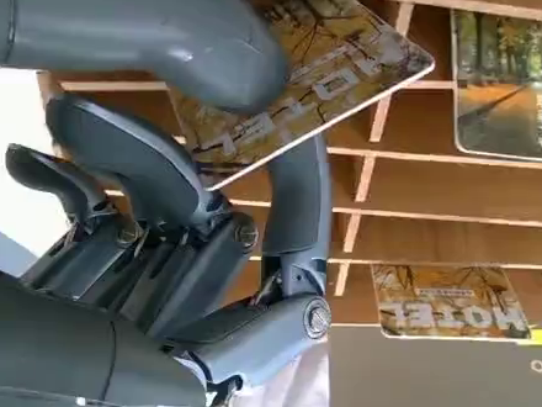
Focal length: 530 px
<question>what is distance of point x=455, y=380 to the camera
Answer in a sentence.</question>
<answer>The image puts point x=455, y=380 at a depth of 38.9 cm.</answer>
<question>Range to point x=510, y=255? Answer in a sentence.</question>
<answer>Point x=510, y=255 lies at roughly 21.5 cm from the camera.</answer>
<question>Point x=501, y=178 closer than point x=349, y=361?</question>
<answer>yep</answer>
<question>How much distance separates the camera from point x=419, y=290? Answer in a sentence.</question>
<answer>The image puts point x=419, y=290 at a depth of 20.8 cm.</answer>
